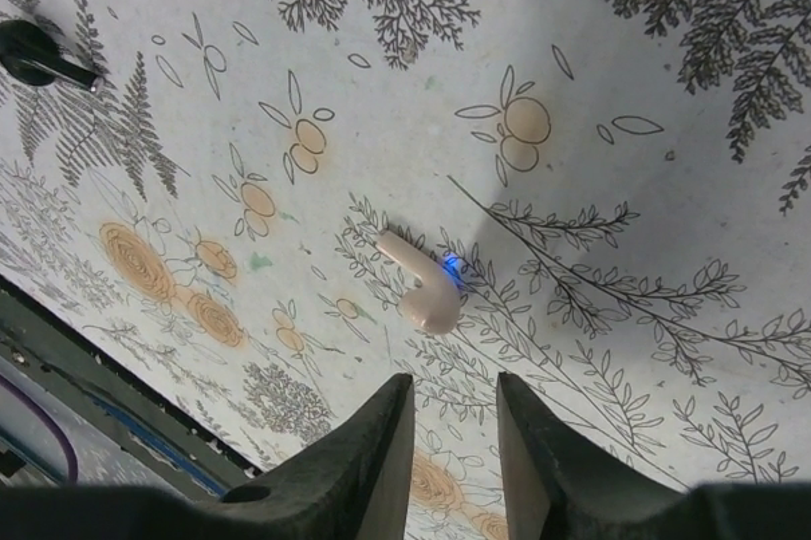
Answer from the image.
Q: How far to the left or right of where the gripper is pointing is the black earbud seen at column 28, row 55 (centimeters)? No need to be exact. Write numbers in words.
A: Left twelve centimetres.
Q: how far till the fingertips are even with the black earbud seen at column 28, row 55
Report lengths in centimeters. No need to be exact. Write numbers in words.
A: Eight centimetres.
